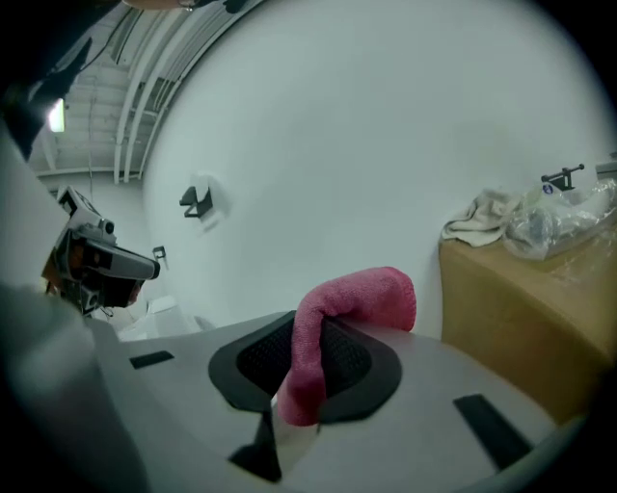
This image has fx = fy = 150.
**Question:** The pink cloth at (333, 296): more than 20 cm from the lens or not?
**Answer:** No.

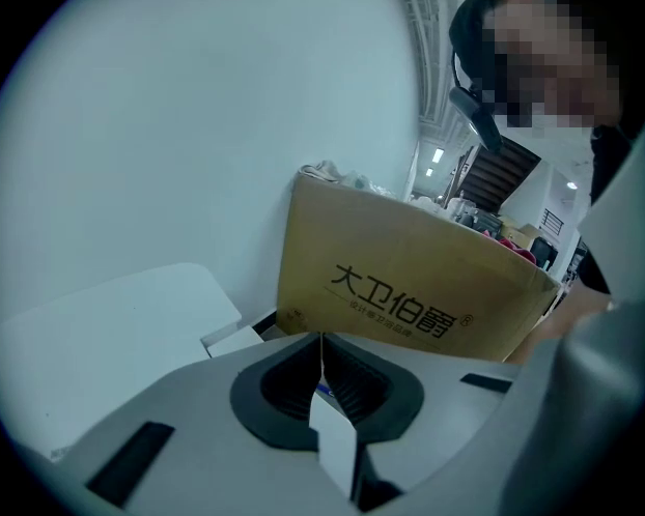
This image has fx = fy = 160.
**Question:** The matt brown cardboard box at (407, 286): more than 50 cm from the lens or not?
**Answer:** No.

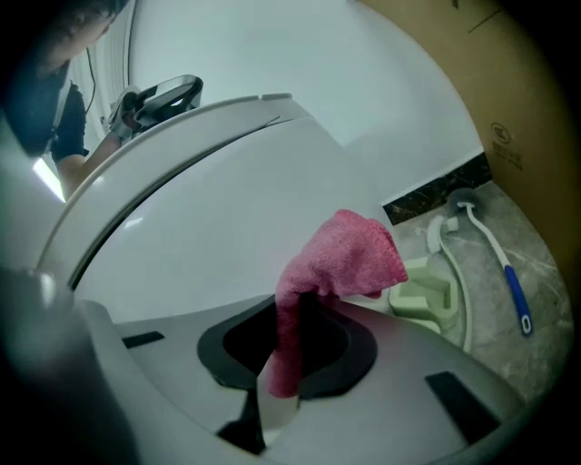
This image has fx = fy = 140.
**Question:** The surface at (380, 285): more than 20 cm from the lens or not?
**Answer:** No.

